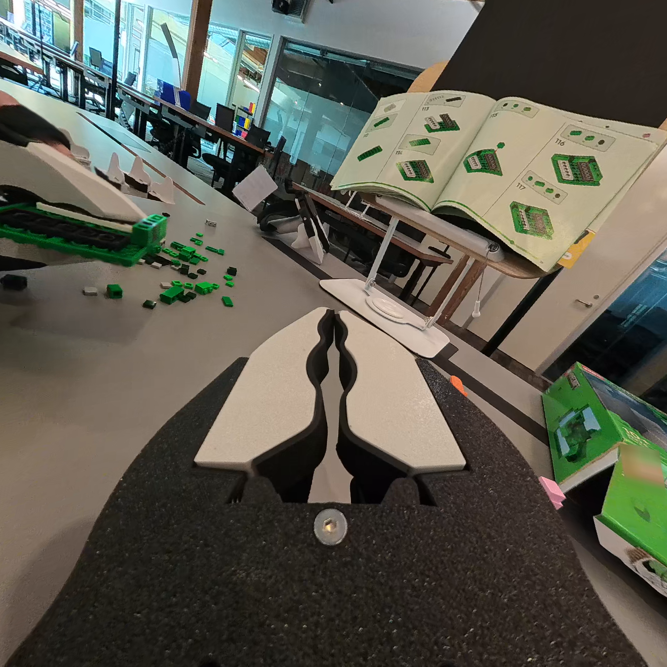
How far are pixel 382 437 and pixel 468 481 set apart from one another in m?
0.02

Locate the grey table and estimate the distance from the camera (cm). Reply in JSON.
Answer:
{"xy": [108, 378], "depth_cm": 17.4}

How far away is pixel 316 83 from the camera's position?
4477 millimetres

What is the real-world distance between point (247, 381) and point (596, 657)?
0.08 m

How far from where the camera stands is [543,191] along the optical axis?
1.117 feet

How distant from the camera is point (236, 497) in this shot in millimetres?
58

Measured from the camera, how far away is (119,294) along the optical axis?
238 mm

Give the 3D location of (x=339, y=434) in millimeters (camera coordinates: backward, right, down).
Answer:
(-77, 2, 28)

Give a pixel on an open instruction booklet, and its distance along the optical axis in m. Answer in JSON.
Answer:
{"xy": [486, 159], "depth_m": 0.359}

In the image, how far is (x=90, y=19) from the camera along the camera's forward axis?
4716 mm

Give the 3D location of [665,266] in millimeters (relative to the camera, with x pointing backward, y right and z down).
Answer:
(-2612, 3102, -628)

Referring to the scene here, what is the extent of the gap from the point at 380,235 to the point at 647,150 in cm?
147.7

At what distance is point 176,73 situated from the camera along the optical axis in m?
2.77

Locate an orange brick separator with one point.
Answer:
[458,385]

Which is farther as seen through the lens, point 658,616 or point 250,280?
point 250,280

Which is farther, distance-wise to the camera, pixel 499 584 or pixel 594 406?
pixel 594 406

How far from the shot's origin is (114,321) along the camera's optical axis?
0.710 ft

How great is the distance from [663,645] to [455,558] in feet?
0.92

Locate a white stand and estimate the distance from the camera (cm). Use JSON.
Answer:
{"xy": [390, 310], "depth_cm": 48.7}

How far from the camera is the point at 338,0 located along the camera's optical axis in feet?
12.88
